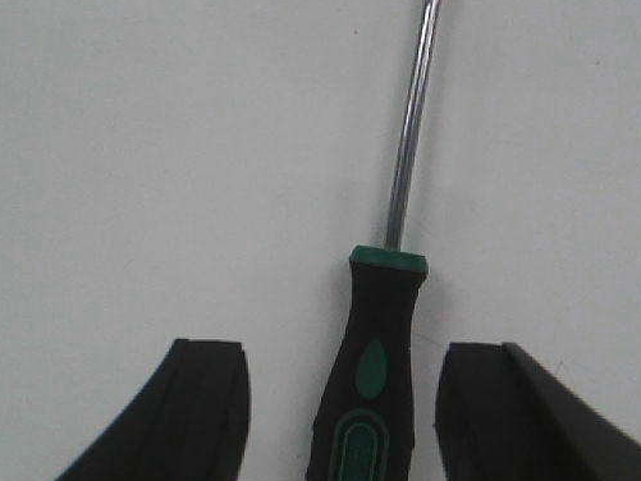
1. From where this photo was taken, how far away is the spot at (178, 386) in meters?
0.10 m
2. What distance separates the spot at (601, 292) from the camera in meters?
0.21 m
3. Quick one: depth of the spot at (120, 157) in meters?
0.24 m
